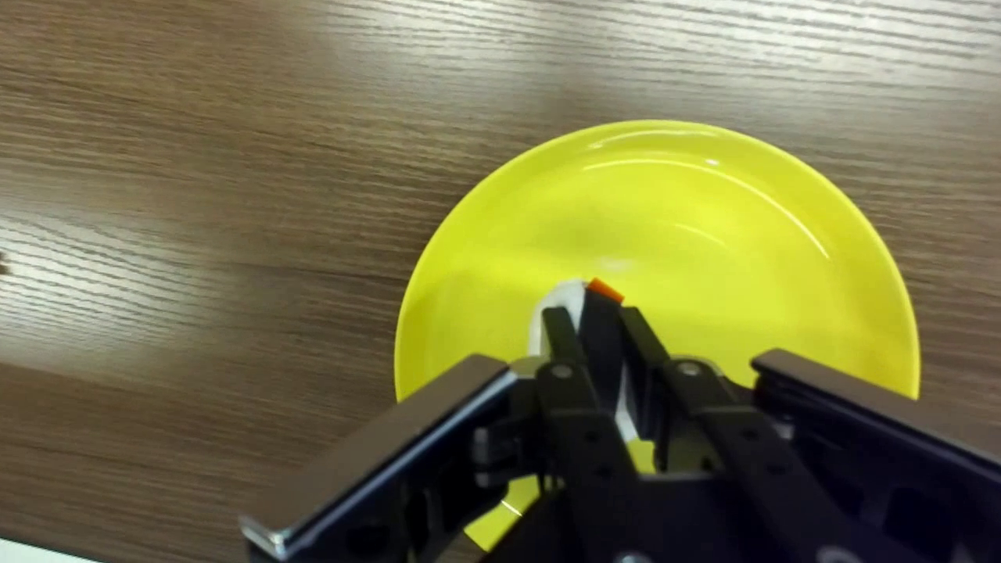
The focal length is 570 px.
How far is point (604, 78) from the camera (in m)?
0.215
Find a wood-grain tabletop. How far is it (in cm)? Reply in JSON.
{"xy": [195, 259], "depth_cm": 24.9}
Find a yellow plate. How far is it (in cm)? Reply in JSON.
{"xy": [727, 235], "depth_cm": 21.5}
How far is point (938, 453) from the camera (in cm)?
10.0
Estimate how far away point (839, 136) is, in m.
0.207
